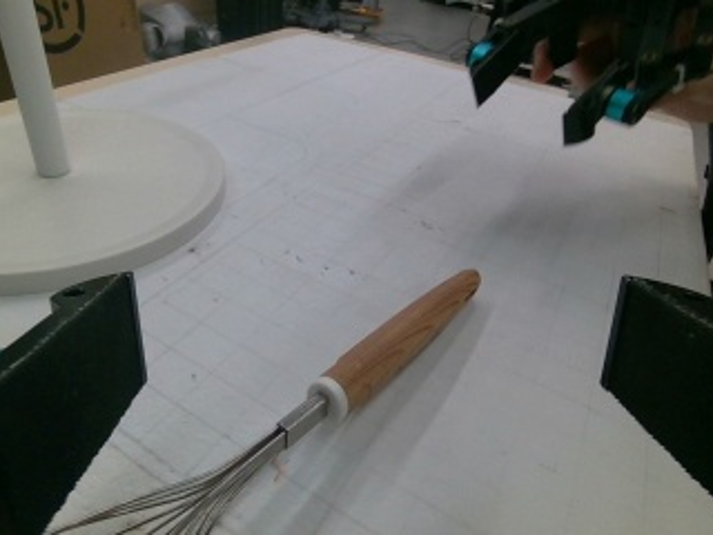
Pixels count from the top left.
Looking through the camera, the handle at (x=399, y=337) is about 19.7 cm away.
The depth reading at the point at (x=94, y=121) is 35.1 cm.
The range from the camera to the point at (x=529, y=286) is 27.9 cm.
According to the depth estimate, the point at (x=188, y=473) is 16.0 cm from the camera.
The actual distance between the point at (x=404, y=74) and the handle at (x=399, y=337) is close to 46.7 cm.
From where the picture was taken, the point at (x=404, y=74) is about 58.3 cm away.
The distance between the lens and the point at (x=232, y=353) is 20.7 cm.
